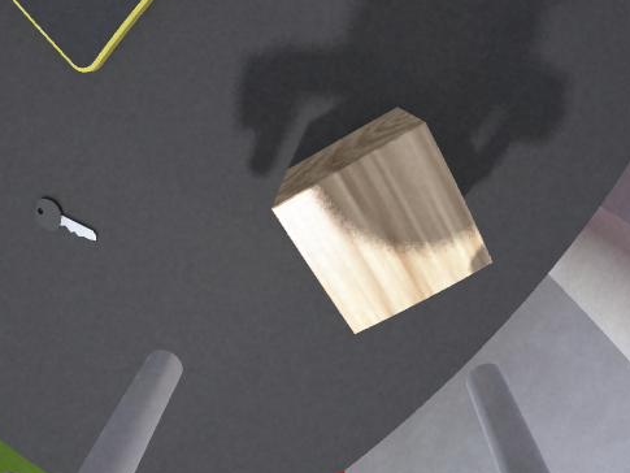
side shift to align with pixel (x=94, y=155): 0.123 m to the left.
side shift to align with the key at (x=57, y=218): 0.153 m to the left.
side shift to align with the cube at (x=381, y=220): 0.018 m to the right.
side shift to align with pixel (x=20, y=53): 0.170 m to the left.
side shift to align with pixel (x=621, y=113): 0.159 m to the right.
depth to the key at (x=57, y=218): 0.209 m.
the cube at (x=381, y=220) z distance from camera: 0.146 m.
